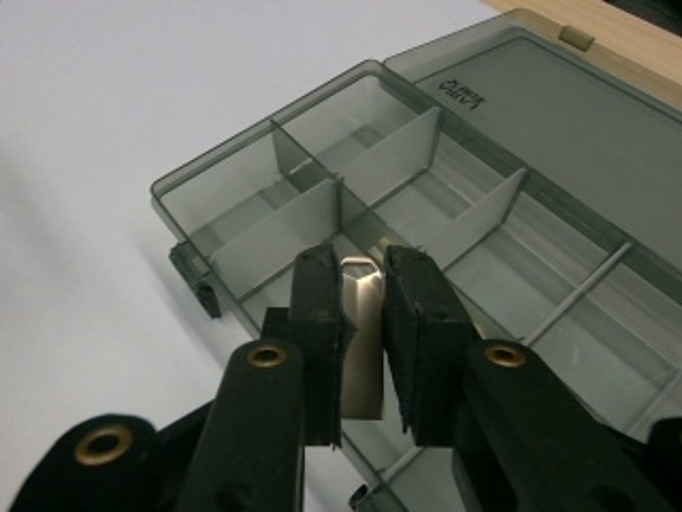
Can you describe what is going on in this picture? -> A black two-fingered gripper is holding a small, shiny metallic piece above an open, see-through grey plastic case. The case is split into compartments and has its lid folded back, and it rests mostly on a white surface with some light wood showing in the upper right corner.
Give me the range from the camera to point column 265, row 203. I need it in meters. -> 0.239
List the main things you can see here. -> I can see a black gripper, a small shiny metallic piece, a clear grey divided case with its lid, a white surface and a strip of light wood.
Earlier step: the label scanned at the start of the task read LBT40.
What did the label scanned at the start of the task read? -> The label scanned at the start read LBT40.
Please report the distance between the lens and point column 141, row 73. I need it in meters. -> 0.295
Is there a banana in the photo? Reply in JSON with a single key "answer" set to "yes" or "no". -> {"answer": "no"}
